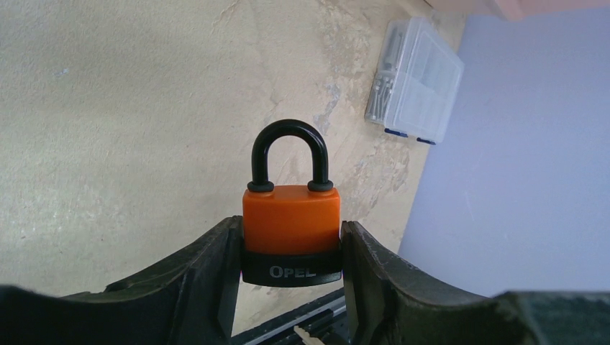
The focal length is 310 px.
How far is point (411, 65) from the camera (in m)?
0.371
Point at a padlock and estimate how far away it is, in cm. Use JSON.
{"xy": [290, 253], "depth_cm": 13.1}
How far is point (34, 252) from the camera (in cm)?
18.0
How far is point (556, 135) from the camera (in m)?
0.531
